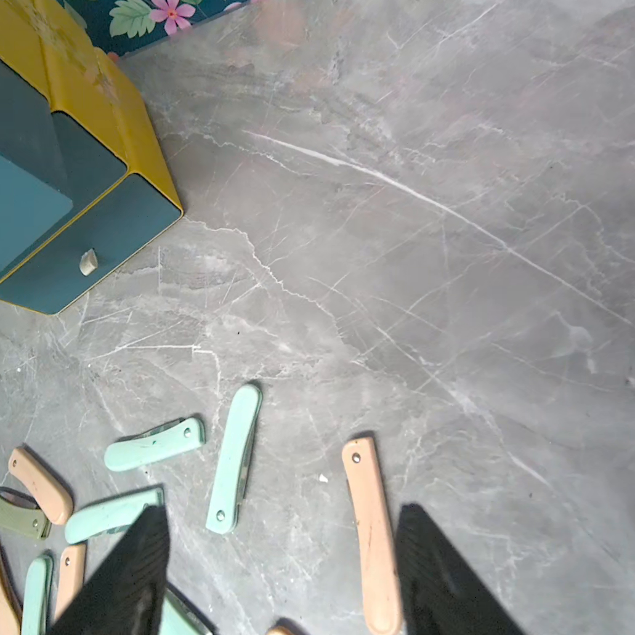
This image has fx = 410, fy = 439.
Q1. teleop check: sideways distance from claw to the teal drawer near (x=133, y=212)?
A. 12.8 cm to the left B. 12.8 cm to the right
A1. A

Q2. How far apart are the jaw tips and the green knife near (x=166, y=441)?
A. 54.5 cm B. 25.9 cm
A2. B

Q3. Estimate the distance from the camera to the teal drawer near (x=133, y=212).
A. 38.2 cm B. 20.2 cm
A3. A

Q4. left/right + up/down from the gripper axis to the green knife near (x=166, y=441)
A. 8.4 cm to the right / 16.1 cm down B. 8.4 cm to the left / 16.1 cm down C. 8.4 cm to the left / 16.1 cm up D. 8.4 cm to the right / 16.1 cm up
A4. B

